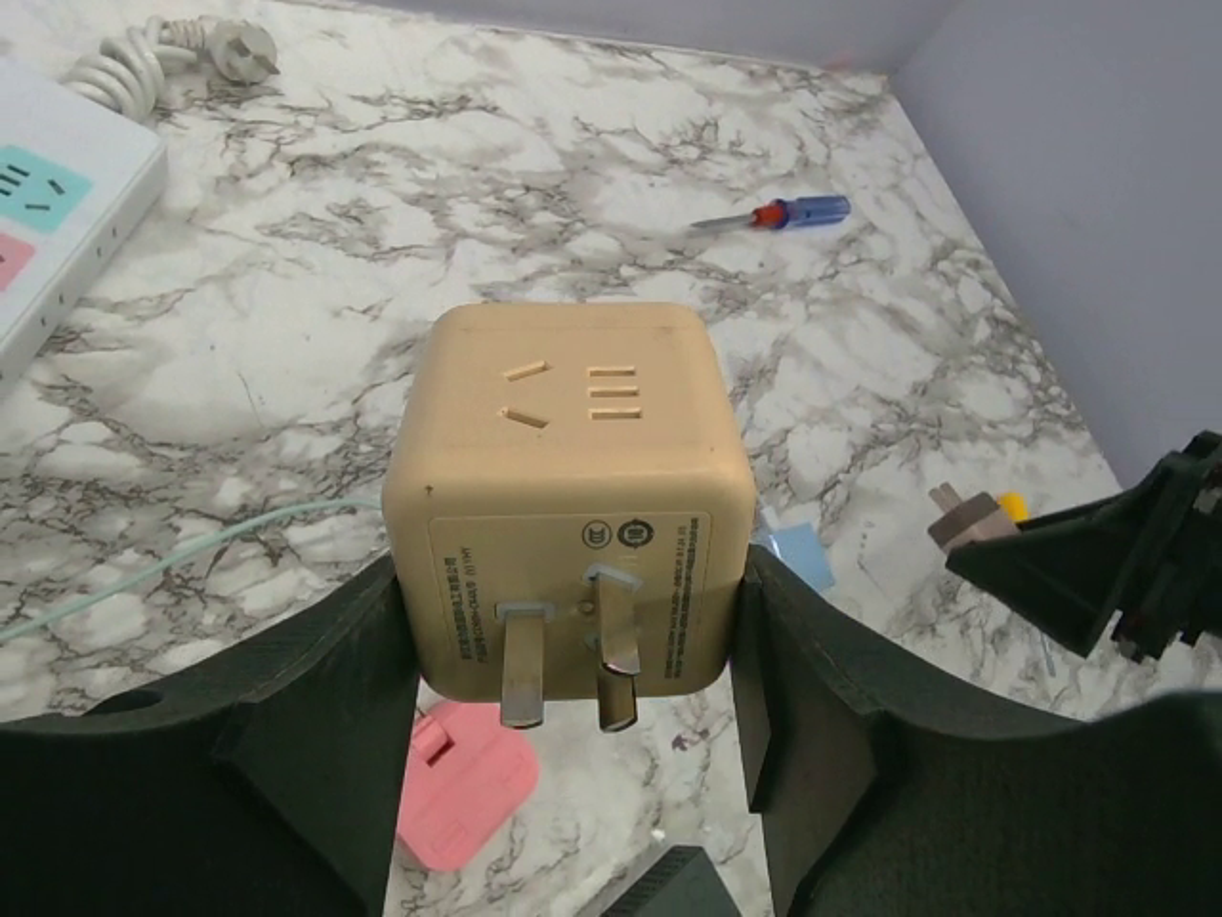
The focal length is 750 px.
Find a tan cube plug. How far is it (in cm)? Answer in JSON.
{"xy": [569, 491], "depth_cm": 10.8}
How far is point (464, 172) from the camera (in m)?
0.473
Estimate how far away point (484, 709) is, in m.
0.335
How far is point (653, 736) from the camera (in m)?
0.388
